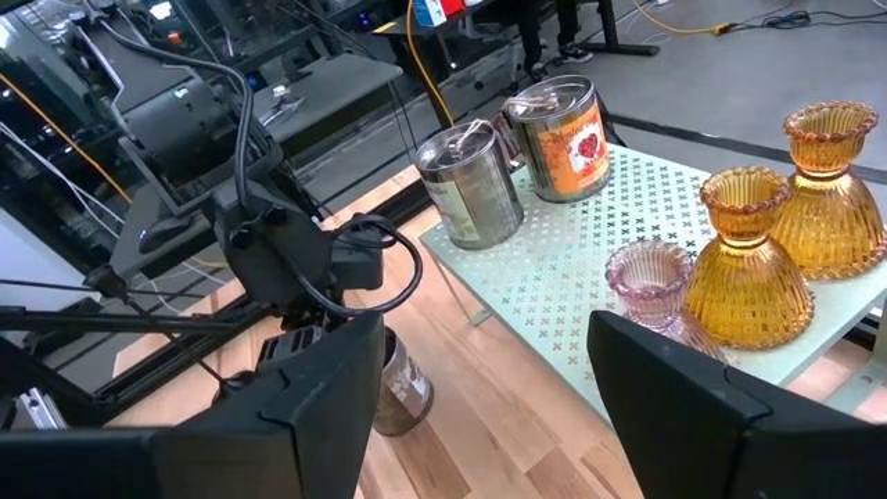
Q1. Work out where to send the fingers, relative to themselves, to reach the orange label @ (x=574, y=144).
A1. 9.3cm right / 0.5cm up / 29.3cm forward

